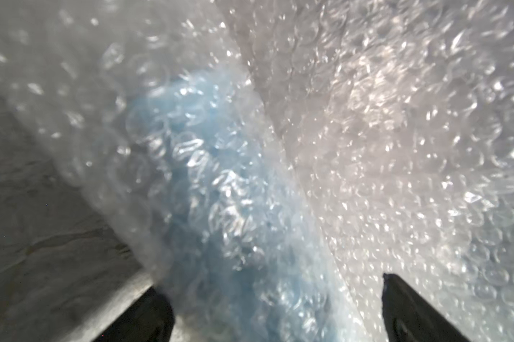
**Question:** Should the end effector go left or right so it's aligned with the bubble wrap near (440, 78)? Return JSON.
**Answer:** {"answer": "right"}

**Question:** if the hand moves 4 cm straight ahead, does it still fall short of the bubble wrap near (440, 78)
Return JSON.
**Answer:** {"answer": false}

